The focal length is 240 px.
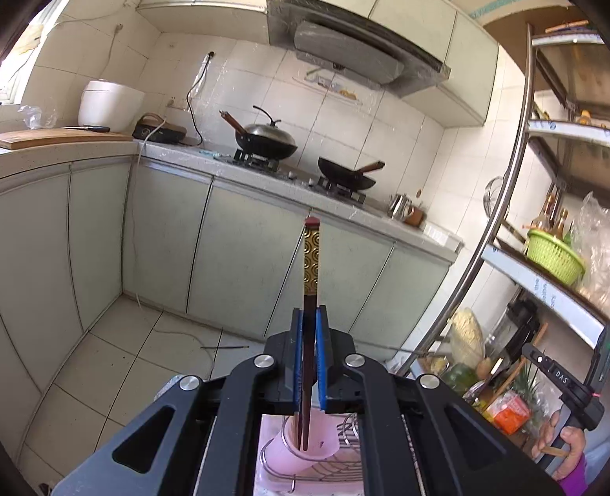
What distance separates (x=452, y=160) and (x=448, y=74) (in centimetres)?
60.2

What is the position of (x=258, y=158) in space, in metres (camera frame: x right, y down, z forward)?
(-0.228, -0.436, 1.114)

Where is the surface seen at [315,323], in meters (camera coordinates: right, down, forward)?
(0.005, 0.038, 0.116)

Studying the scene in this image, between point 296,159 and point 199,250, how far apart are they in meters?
0.79

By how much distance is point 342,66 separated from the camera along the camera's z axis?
44.53 inches

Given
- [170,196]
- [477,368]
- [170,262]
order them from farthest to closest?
[170,262]
[170,196]
[477,368]

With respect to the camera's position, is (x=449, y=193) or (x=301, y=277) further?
(x=449, y=193)

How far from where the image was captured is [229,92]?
117.4 centimetres

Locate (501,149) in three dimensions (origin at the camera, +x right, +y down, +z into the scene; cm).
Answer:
(99.4, -51.0, 84.6)

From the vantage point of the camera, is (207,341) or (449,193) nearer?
(207,341)

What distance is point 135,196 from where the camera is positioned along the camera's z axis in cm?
81.0

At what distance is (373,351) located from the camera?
4.035ft

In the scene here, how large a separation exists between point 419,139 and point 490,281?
3.398ft

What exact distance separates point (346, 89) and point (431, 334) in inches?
54.09

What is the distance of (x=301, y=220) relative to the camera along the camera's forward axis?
926 millimetres

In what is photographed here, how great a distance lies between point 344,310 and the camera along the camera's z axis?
43.24 inches

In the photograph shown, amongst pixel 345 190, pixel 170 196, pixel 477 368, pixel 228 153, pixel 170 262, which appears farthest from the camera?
pixel 228 153

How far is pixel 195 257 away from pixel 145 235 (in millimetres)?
251

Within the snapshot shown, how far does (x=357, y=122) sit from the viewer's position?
1312 mm

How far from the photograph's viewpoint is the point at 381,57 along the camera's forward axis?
887 mm

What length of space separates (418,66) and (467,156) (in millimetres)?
596

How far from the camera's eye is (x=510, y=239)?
68.9cm

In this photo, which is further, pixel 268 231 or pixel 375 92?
pixel 375 92
